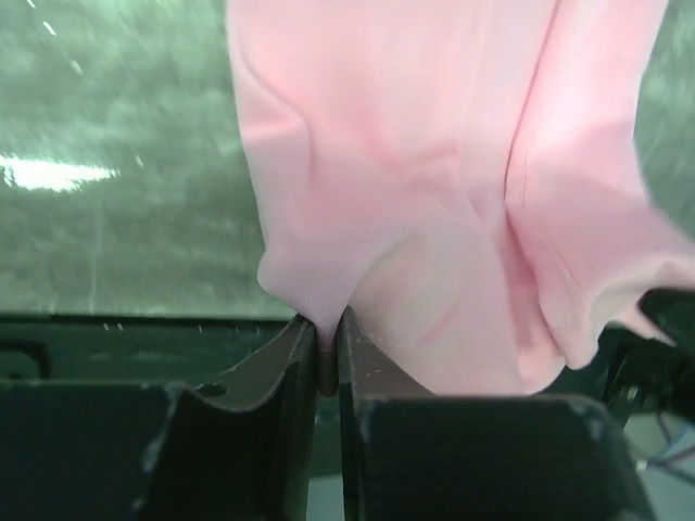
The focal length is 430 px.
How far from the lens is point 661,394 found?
0.39 meters

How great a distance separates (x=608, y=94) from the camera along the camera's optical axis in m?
0.25

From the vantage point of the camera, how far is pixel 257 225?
0.23m

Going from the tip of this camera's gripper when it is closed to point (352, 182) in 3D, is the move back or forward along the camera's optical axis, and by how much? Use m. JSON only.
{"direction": "forward", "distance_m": 0.071}

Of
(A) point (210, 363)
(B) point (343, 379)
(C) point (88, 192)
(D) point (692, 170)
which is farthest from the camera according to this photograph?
(D) point (692, 170)

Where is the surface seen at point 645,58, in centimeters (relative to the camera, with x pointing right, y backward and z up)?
(17.9, -25.1, 12.2)

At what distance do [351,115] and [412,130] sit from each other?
3.5cm

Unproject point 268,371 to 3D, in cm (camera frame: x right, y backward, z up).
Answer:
(-1.6, -8.6, -2.2)

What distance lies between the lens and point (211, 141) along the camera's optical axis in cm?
20.5

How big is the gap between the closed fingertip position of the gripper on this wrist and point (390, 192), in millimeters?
99

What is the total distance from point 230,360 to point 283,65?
6.43 inches

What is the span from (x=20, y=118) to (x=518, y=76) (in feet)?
0.81

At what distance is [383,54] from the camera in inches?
8.38

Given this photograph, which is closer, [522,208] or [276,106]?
[276,106]

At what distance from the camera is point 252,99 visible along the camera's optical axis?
20.0 cm

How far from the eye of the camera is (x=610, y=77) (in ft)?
0.82

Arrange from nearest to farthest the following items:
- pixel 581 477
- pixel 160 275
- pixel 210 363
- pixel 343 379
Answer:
pixel 581 477 → pixel 343 379 → pixel 160 275 → pixel 210 363

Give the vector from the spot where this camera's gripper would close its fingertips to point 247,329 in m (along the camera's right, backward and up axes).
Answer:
(-0.051, -0.097, -0.021)

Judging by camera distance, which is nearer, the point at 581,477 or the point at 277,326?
the point at 581,477

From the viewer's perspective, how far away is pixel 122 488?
0.03m

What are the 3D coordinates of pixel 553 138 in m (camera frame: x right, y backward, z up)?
(0.124, -0.252, 0.075)

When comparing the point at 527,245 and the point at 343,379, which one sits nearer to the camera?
the point at 343,379

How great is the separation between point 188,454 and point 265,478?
1.11 inches

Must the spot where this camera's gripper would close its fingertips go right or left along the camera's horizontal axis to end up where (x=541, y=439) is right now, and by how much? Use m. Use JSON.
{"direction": "right", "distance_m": 0.020}

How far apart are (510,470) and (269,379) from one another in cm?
5.9

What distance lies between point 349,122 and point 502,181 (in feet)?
0.34

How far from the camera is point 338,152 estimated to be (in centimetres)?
21.7
